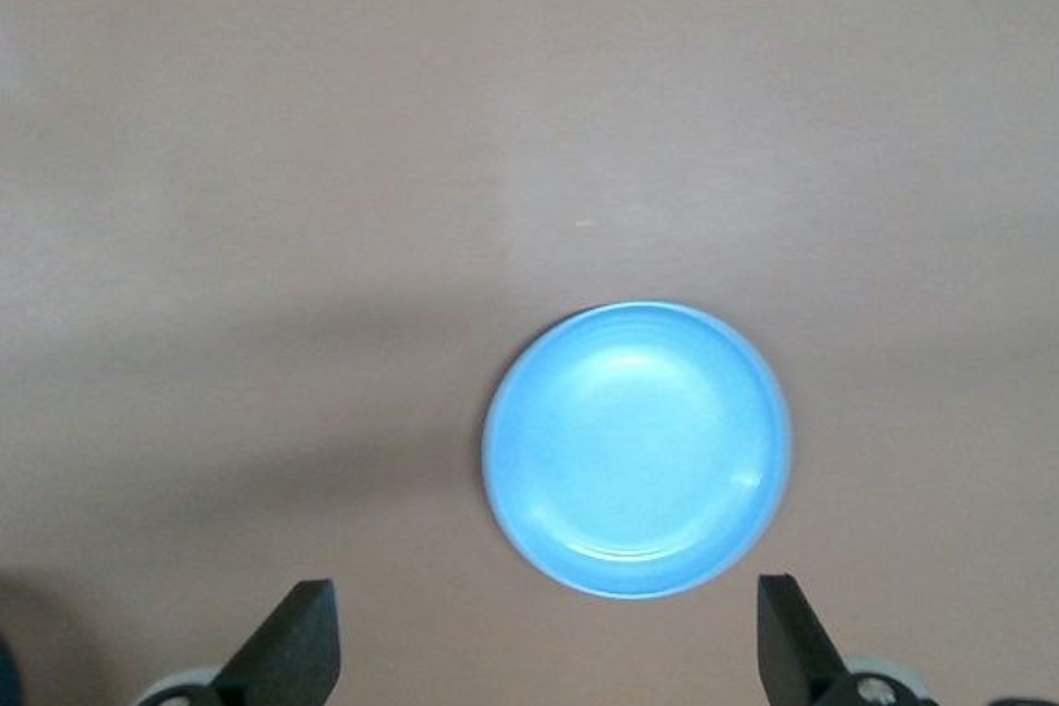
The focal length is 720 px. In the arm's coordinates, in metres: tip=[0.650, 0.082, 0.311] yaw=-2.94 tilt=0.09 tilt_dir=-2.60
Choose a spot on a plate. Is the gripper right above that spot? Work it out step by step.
Plate: at (639, 448)
Where the gripper would land: (532, 383)
Error right in the picture ≈ 0.070 m
Error up in the picture ≈ -0.049 m
Picture right, in the arm's axes = (cos(yaw), sin(yaw)) = (cos(-2.94), sin(-2.94)) = (-0.980, -0.200)
Picture up, in the arm's axes = (-sin(yaw), cos(yaw)) = (0.200, -0.980)
Move = error right × picture right + error up × picture up = 0.070 × (-0.980, -0.200) + (-0.049) × (0.200, -0.980) = (-0.078, 0.034) m
Target = tip + move = (0.650, 0.082) + (-0.078, 0.034) = (0.572, 0.116) m
Length of the move = √((-0.078)² + 0.034²) = 0.085 m
Lined up (within 0.02 m)? 0.085 ≥ 0.02, so no
